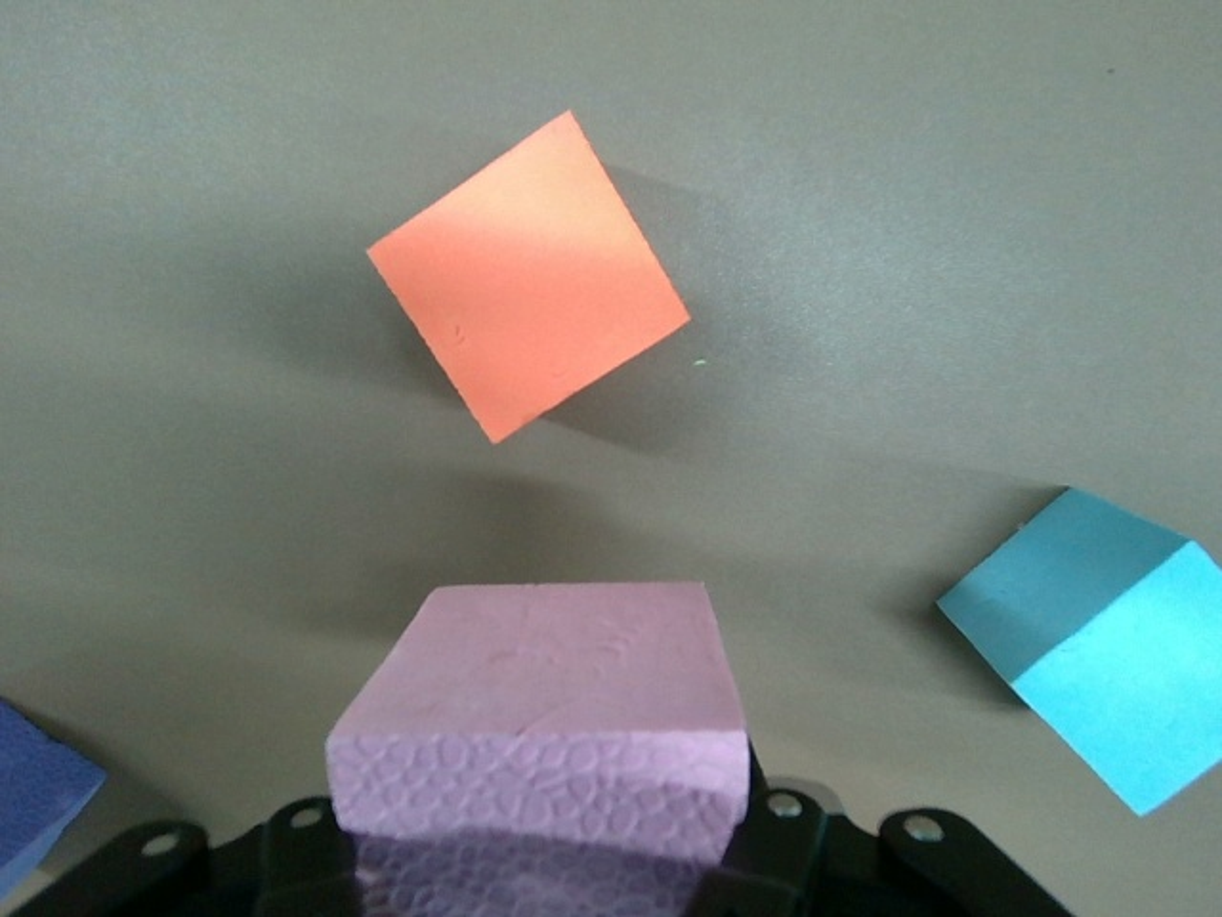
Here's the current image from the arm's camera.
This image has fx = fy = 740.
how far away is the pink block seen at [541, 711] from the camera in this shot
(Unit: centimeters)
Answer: I'd say 11.5 centimeters.
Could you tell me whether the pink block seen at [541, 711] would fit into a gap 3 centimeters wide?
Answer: no
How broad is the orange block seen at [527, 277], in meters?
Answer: I'd put it at 0.060 meters.
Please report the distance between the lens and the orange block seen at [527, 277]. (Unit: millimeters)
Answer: I'd say 184 millimeters.
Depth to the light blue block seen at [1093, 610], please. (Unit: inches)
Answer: About 7.9 inches from the camera.
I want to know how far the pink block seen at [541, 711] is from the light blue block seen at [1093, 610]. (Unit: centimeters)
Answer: Looks like 16.5 centimeters.
